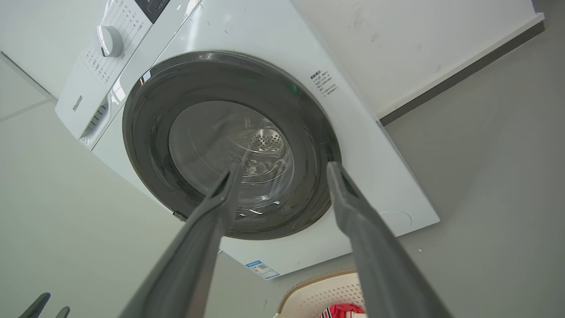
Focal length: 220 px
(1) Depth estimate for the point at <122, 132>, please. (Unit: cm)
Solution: Roughly 46.8 centimetres
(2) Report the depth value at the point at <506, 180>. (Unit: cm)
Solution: Roughly 52.7 centimetres
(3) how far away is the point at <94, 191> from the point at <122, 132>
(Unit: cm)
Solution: Roughly 88.9 centimetres
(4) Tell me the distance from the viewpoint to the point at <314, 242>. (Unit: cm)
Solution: Roughly 64.6 centimetres
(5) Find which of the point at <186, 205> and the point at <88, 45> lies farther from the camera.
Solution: The point at <186, 205>
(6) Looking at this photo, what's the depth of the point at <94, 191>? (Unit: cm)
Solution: Roughly 108.4 centimetres
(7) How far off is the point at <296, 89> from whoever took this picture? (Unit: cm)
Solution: Roughly 35.7 centimetres
